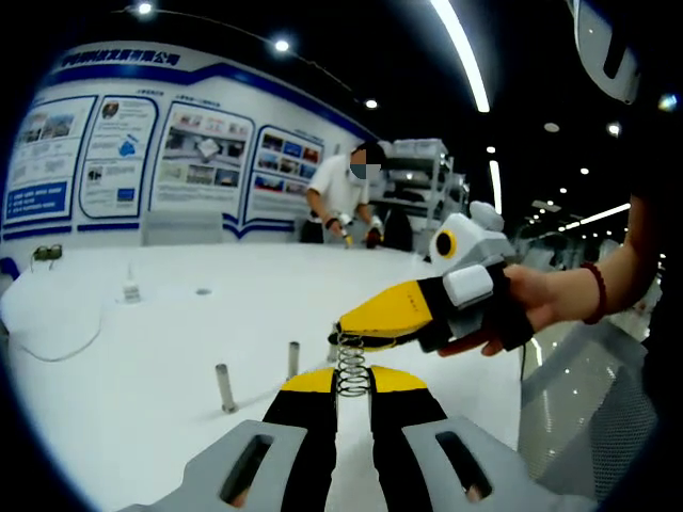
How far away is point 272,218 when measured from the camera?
96.47 inches

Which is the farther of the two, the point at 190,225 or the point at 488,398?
the point at 190,225

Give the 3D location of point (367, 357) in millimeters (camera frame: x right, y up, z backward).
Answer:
(31, -145, -318)

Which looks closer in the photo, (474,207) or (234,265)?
(474,207)

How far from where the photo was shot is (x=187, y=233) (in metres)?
0.87

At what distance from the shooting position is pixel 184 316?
314 millimetres

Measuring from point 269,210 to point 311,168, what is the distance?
0.79 metres

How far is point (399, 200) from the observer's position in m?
2.42

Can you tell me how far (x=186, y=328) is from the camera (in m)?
0.28

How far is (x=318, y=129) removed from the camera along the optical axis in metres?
2.56

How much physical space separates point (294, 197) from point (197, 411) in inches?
104.84

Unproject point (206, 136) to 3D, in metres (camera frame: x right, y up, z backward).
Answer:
(-1.308, 1.172, -1.570)

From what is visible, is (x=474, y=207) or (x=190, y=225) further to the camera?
(x=190, y=225)

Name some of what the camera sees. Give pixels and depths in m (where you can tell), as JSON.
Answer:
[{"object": "person", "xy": [344, 196], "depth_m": 1.582}, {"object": "spring", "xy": [351, 368]}]

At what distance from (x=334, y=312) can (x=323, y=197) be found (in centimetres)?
124.2

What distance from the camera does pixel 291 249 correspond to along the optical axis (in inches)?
45.65

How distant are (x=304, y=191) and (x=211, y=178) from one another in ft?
3.95

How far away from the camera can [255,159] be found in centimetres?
206.7
